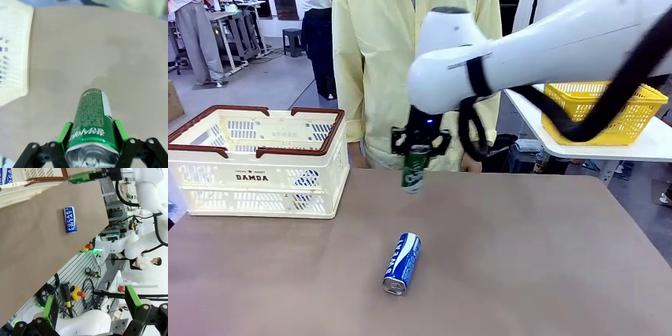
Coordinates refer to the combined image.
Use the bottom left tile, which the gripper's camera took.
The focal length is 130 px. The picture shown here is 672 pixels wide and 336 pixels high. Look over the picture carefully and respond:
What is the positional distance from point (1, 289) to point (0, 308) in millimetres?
68

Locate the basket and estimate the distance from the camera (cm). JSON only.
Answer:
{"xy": [16, 193], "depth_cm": 27.0}

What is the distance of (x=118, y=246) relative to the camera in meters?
1.05

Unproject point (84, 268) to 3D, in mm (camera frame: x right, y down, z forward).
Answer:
(1, 133, 1028)

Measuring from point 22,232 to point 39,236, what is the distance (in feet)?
0.28

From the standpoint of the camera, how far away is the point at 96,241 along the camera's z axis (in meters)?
1.17

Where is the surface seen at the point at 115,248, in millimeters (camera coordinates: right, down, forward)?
(268, -33, 1060)

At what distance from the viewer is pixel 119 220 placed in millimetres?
2876

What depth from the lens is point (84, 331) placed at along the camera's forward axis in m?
0.36

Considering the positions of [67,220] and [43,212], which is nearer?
[43,212]

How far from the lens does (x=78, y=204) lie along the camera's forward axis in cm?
75.9

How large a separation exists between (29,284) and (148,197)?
1.884 feet

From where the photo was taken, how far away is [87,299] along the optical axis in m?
1.03

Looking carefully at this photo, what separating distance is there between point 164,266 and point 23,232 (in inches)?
162.39

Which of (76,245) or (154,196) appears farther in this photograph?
(76,245)

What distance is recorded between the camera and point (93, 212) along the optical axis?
94.4cm

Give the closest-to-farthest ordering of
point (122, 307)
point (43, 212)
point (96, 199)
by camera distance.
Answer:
1. point (43, 212)
2. point (96, 199)
3. point (122, 307)

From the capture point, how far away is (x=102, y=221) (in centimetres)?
108.1

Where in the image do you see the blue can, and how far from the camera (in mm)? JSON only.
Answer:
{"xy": [70, 219], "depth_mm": 629}
